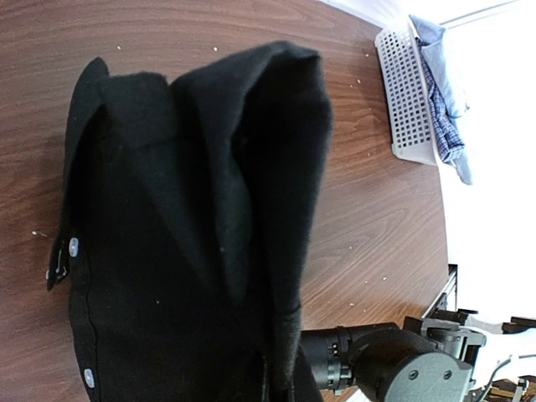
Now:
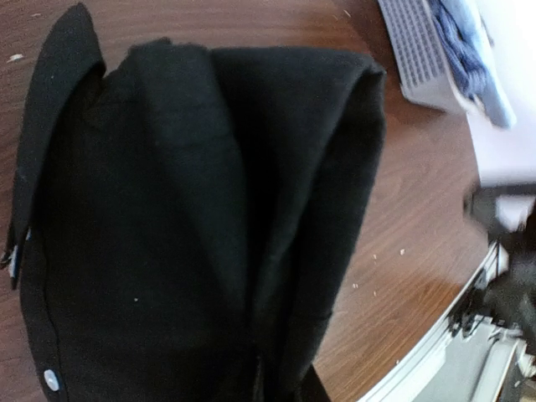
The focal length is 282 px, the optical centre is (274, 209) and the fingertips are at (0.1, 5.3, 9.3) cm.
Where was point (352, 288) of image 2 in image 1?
[349, 306]
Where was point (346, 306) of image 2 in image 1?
[345, 319]
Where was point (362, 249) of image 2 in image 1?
[357, 277]
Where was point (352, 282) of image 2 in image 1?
[349, 302]
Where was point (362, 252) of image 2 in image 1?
[357, 279]
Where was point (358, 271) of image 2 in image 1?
[354, 293]
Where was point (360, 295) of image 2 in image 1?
[355, 311]
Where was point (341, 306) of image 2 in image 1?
[341, 320]
